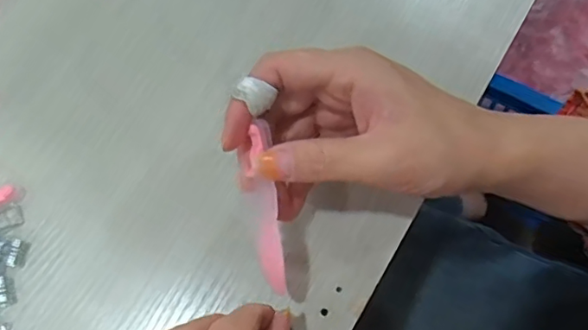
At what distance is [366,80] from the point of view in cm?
24.5

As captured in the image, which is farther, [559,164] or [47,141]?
[47,141]

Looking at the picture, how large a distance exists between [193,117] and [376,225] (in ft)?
0.395

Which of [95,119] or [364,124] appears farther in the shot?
[95,119]

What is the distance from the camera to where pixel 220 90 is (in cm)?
33.0

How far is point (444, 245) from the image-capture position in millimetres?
406

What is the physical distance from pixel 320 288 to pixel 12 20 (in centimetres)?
25.1

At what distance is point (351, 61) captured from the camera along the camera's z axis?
247 millimetres

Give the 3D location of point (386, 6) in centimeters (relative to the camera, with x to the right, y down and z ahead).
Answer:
(5.6, -9.7, 34.4)

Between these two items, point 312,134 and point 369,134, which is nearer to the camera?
point 369,134

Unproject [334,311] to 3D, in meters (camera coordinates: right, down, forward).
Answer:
(0.020, 0.073, 0.281)

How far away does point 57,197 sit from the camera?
312mm

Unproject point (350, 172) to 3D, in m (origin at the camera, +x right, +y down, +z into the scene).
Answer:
(0.024, 0.003, 0.240)

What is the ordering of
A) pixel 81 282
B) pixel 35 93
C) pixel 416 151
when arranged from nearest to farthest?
1. pixel 416 151
2. pixel 81 282
3. pixel 35 93

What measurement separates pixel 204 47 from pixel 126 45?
4.7 centimetres

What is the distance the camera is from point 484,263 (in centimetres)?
40.7

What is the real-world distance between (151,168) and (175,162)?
0.54 inches

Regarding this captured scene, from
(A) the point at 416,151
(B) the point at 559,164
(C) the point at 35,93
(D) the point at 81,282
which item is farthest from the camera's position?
(C) the point at 35,93

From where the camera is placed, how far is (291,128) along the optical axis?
11.03 inches

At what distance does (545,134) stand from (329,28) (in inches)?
5.62

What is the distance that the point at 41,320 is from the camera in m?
0.288

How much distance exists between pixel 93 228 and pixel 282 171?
0.125m

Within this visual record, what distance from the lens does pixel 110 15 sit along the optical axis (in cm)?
35.0
